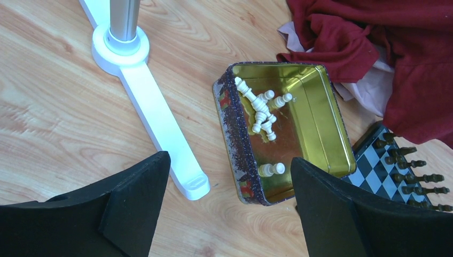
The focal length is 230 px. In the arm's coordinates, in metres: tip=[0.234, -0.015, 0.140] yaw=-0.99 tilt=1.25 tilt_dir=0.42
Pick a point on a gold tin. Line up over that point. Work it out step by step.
Gold tin: pixel (309, 128)
Going straight down, the gripper lands at: (183, 178)
Error right in the image ≈ 0.201 m
Error up in the image ≈ 0.095 m
Image right, in the arm's axes = (cos(yaw), sin(yaw)) = (cos(-0.99), sin(-0.99)) = (0.549, -0.836)
Image up, in the arm's axes = (-sin(yaw), cos(yaw)) = (0.836, 0.549)
Move = error right × image right + error up × image up = 0.201 × (0.549, -0.836) + 0.095 × (0.836, 0.549) = (0.190, -0.116) m
Target = tip + move = (0.234, -0.015) + (0.190, -0.116) = (0.424, -0.131) m
Length of the move = √(0.190² + (-0.116)²) = 0.223 m
Lined up to begin with (within 0.02 m)? 0.223 ≥ 0.02, so no
